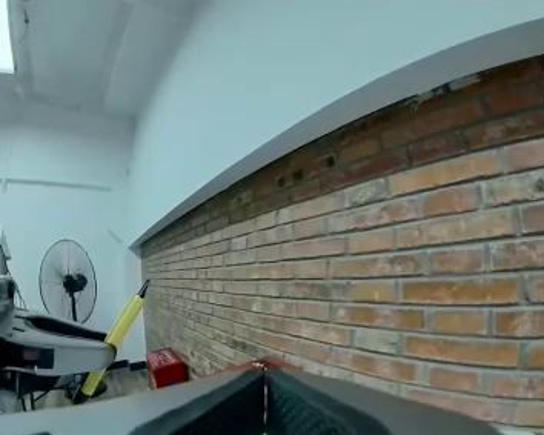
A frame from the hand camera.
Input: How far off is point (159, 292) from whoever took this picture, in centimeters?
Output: 169.8 cm
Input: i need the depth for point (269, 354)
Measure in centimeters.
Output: 69.2 cm
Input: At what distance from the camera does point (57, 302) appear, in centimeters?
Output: 150.8 cm
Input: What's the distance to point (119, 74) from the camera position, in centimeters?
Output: 198.0 cm
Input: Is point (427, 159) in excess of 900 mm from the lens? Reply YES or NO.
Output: NO
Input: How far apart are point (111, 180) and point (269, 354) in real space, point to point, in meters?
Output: 2.674 m
